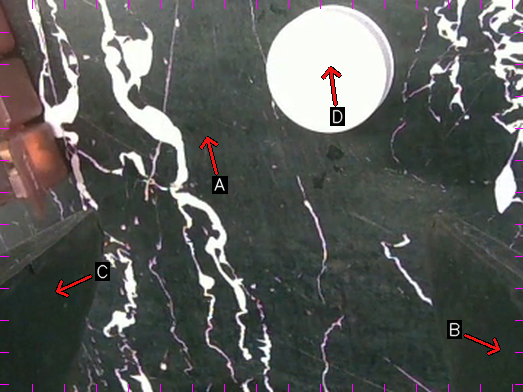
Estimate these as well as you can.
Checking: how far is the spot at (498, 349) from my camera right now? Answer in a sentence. The spot at (498, 349) appears at a camera distance of 103 millimeters.
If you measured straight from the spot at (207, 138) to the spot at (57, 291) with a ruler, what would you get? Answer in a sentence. The vector from the spot at (207, 138) to the spot at (57, 291) has a length of 106 millimeters.
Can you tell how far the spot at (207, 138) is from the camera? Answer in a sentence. The z-distance from the camera to the spot at (207, 138) is 216 millimeters.
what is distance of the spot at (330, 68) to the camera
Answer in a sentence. The spot at (330, 68) appears at a camera distance of 175 millimeters.
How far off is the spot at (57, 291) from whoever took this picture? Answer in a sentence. The picture puts the spot at (57, 291) at a depth of 121 millimeters.
